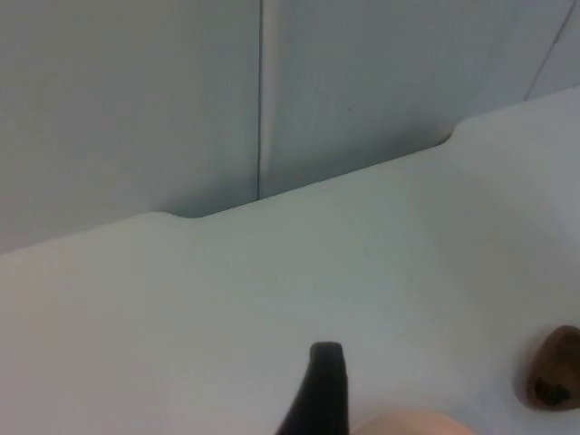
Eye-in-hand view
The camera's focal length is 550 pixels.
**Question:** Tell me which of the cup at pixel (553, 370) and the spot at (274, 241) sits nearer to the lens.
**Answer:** The cup at pixel (553, 370).

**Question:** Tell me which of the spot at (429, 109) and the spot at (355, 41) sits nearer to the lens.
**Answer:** The spot at (355, 41).

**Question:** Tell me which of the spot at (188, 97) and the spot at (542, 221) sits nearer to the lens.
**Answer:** The spot at (188, 97).

